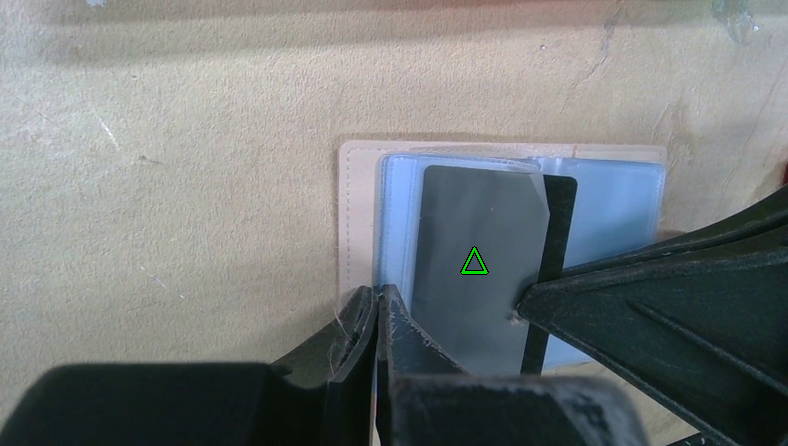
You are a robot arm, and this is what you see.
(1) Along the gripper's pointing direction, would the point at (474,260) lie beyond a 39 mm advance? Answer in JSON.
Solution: {"estimate": false}
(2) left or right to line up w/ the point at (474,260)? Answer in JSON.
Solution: {"estimate": "right"}
